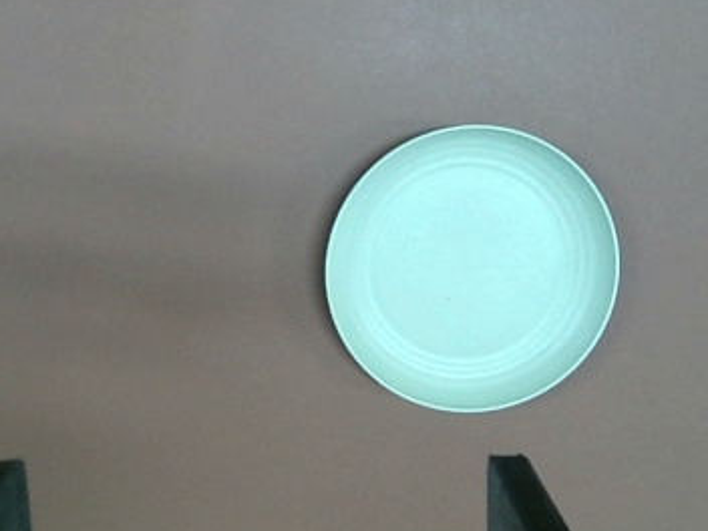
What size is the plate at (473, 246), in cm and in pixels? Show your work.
Real span ≈ 22.4 cm
Edge pixels: (326, 268), (618, 268)
Apparent span = 618 − 326 = 292 px
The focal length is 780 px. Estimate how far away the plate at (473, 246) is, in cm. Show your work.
Depth = focal length × real span / apparent span = 780 × 22.4 / 292 = 59.8 cm
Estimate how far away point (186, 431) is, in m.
0.632
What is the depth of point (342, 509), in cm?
64.0
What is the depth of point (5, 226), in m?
0.611
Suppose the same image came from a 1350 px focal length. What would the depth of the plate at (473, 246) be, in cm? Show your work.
Depth = focal length × real span / apparent span = 1350 × 22.4 / 292 = 103.6 cm
